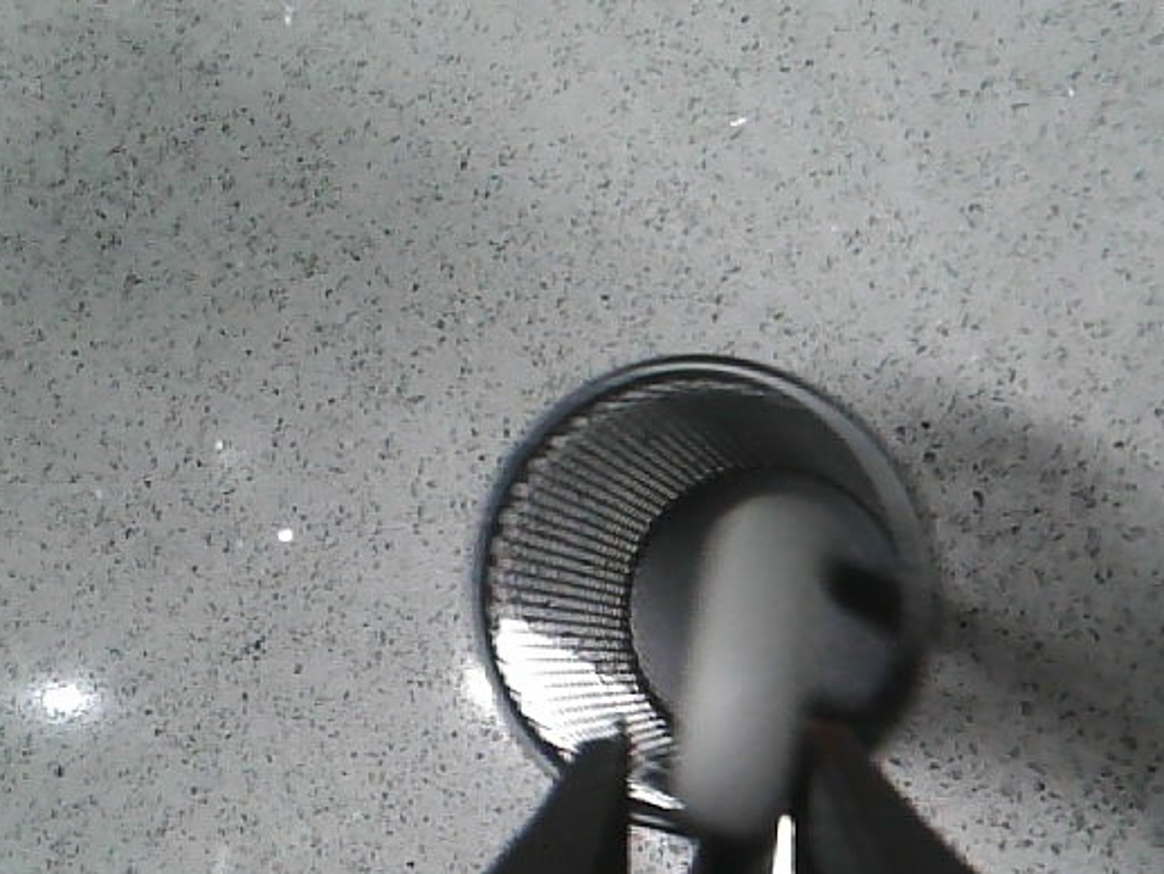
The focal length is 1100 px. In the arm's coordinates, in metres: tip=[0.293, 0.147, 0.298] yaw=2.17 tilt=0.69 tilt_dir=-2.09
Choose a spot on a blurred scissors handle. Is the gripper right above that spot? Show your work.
Blurred scissors handle: at (753, 650)
Spot straight below the gripper: (720, 815)
Offset right in the image ≈ 0.005 m
Offset up in the image ≈ 0.017 m
Image right, in the arm's axes = (cos(yaw), sin(yaw)) = (cos(2.17), sin(2.17)) = (-0.564, 0.826)
Image up, in the arm's axes = (-sin(yaw), cos(yaw)) = (-0.826, -0.564)
Move = offset right × image right + offset up × image up = 0.005 × (-0.564, 0.826) + 0.017 × (-0.826, -0.564) = (-0.017, -0.005) m
New position = tip + move = (0.293, 0.147) + (-0.017, -0.005) = (0.276, 0.142) m
Length of the move = √((-0.017)² + (-0.005)²) = 0.018 m
Lined up (within 0.02 m)? 0.018 < 0.02, so yes
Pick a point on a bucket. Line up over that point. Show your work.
Bucket: at (571, 585)
Spot straight below the gripper: (720, 815)
Offset right in the image ≈ -0.077 m
Offset up in the image ≈ 0.052 m
Image right, in the arm's axes = (cos(yaw), sin(yaw)) = (cos(2.17), sin(2.17)) = (-0.564, 0.826)
Image up, in the arm's axes = (-sin(yaw), cos(yaw)) = (-0.826, -0.564)
Move = offset right × image right + offset up × image up = -0.077 × (-0.564, 0.826) + 0.052 × (-0.826, -0.564) = (0.000, -0.093) m
New position = tip + move = (0.293, 0.147) + (0.000, -0.093) = (0.293, 0.054) m
Length of the move = √(0.000² + (-0.093)²) = 0.093 m
Lined up already (within 0.02 m)? 0.093 ≥ 0.02, so no
